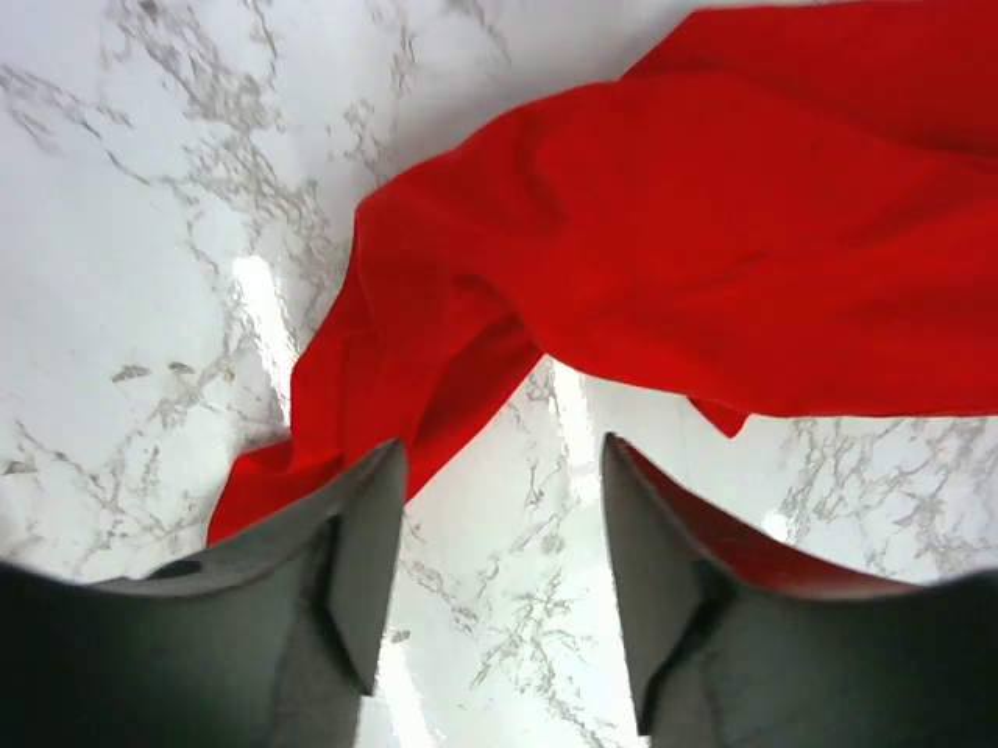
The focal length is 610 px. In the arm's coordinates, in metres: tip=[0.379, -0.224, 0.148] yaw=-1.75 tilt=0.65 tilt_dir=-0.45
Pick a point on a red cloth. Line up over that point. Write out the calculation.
Red cloth: pixel (746, 226)
Spot straight below the gripper: (451, 354)
Error right in the image ≈ 0.123 m
Error up in the image ≈ 0.052 m
Image right, in the arm's axes = (cos(yaw), sin(yaw)) = (cos(-1.75), sin(-1.75)) = (-0.178, -0.984)
Image up, in the arm's axes = (-sin(yaw), cos(yaw)) = (0.984, -0.178)
Move = error right · image right + error up · image up = 0.123 · (-0.178, -0.984) + 0.052 · (0.984, -0.178) = (0.029, -0.130) m
New position = tip + move = (0.379, -0.224) + (0.029, -0.130) = (0.408, -0.354) m
Distance to move = √(0.029² + (-0.130)²) = 0.133 m
Lined up already (within 0.02 m)? 0.133 ≥ 0.02, so no
